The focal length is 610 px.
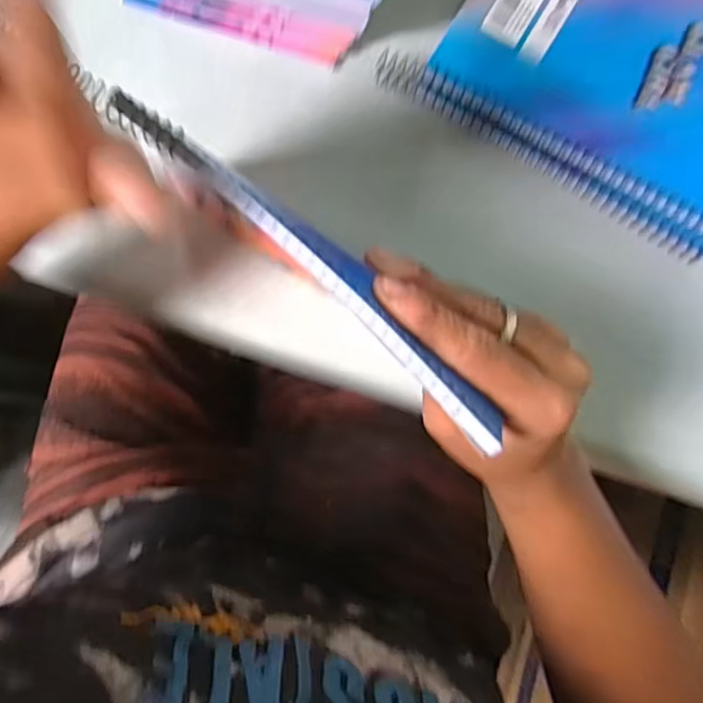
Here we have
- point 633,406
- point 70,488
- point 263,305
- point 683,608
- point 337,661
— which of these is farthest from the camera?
point 683,608

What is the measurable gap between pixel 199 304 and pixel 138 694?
0.20 meters

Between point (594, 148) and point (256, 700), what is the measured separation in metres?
0.33

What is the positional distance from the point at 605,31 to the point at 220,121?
23.4 cm

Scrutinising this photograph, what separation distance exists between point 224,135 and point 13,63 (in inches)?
9.15

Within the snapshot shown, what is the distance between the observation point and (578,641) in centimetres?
32.8

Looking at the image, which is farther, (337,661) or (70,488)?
(70,488)

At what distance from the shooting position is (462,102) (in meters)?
0.36

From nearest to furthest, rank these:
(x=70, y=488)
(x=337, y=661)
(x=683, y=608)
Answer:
(x=337, y=661) < (x=70, y=488) < (x=683, y=608)

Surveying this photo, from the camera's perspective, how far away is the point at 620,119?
0.37 meters

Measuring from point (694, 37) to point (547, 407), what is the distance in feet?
0.89

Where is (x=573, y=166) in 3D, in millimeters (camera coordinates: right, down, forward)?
(121, -112, 376)

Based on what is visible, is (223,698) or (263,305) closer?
(223,698)

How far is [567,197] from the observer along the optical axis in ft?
1.26

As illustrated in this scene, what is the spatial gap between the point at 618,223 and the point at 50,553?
432 millimetres

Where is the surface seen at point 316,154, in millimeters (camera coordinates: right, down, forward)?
(-26, -128, 374)

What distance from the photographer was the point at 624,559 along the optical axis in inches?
13.10

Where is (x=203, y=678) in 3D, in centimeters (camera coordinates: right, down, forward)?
(-6.0, 12.0, 24.3)

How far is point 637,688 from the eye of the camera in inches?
12.86

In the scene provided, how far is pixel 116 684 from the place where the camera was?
22.3 cm

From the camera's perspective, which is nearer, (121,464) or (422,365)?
(422,365)

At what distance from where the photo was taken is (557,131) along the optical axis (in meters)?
0.37

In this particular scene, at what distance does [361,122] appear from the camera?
373 mm
